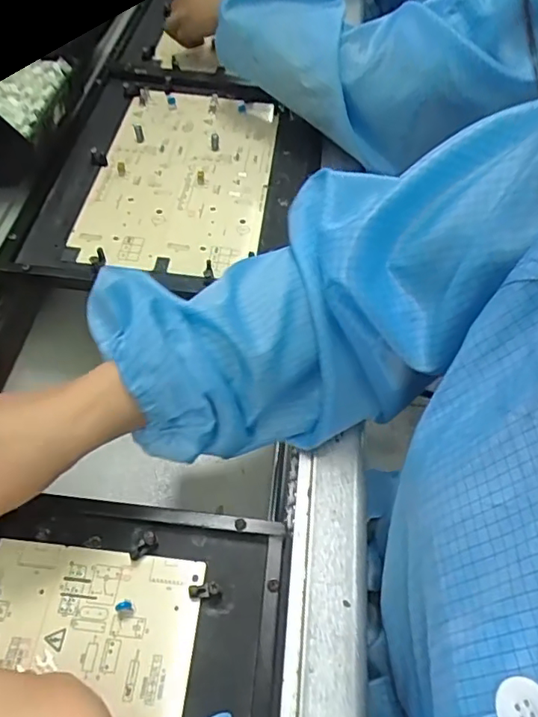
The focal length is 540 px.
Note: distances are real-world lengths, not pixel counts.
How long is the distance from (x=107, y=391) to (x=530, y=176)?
23.7cm

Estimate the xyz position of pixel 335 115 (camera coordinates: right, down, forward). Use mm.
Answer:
(67, -246, 548)

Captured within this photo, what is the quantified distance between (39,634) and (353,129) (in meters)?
0.49

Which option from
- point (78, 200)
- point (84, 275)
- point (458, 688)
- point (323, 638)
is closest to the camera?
point (458, 688)

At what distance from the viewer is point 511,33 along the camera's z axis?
0.46m

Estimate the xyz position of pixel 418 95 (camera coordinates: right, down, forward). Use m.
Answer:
(0.136, -0.240, 0.495)

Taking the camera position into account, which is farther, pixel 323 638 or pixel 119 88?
pixel 119 88

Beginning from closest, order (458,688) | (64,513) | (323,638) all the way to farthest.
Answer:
1. (458,688)
2. (323,638)
3. (64,513)

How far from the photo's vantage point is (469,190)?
0.30 metres

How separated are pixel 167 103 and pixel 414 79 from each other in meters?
0.28

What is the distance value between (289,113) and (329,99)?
0.08 metres

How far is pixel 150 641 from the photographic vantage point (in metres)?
0.32

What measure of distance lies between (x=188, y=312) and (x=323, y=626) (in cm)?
20.1

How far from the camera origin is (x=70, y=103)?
54.6 centimetres

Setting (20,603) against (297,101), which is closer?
(20,603)

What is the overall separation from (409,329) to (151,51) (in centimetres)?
56.9

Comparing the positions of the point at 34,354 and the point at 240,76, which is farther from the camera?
the point at 240,76

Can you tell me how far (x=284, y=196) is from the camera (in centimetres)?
55.5

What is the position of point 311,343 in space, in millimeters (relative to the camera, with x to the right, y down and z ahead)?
(26, -10, 340)

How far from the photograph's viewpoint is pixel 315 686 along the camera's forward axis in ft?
0.99

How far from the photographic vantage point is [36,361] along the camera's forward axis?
1.746ft

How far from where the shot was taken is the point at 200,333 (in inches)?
12.56

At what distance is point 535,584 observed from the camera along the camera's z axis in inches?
7.65
